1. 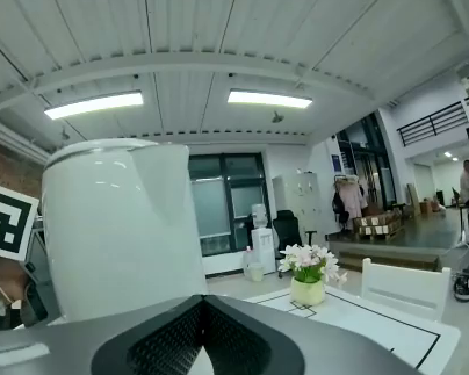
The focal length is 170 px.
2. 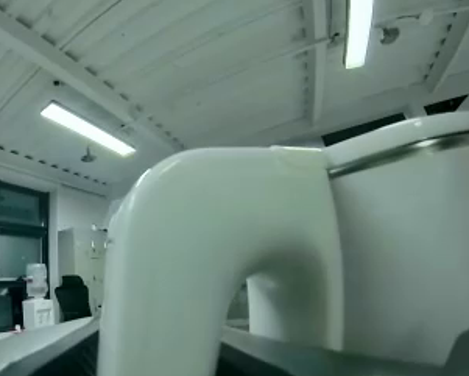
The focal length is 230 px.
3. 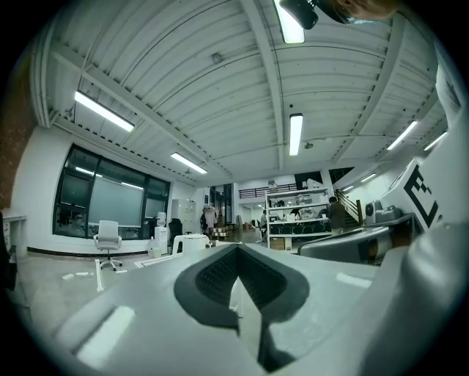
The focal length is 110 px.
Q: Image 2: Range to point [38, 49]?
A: About 1.13m.
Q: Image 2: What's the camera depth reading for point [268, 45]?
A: About 2.13m.
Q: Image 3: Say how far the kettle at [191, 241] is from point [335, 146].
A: About 3.79m.
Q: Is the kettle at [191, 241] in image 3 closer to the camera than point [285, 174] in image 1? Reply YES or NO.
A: YES.
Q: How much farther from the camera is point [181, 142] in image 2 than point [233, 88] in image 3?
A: 2.13m.
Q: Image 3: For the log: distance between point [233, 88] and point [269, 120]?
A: About 0.90m.
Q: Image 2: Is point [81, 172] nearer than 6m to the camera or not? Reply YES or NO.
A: YES.
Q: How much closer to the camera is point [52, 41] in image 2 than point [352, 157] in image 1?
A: 3.69m.
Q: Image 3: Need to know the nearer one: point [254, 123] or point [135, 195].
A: Point [254, 123].
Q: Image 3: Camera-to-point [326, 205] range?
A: About 2.87m.
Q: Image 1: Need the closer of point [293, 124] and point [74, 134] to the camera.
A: Point [74, 134].
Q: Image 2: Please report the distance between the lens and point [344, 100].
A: About 3.38m.
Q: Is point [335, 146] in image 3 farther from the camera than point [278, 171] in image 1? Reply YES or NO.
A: NO.
